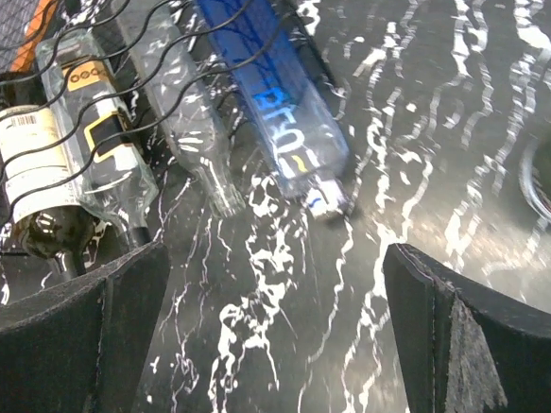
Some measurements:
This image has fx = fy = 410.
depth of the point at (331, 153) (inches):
13.2
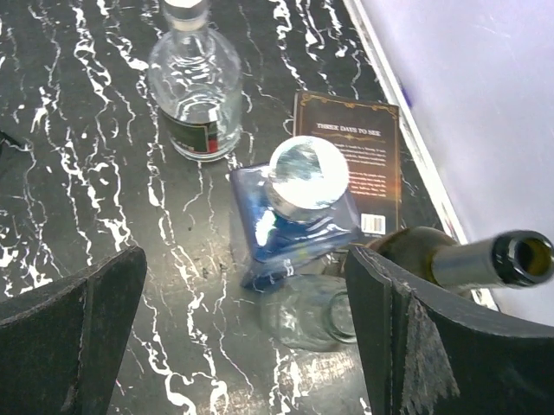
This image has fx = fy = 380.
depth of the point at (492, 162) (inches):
17.9
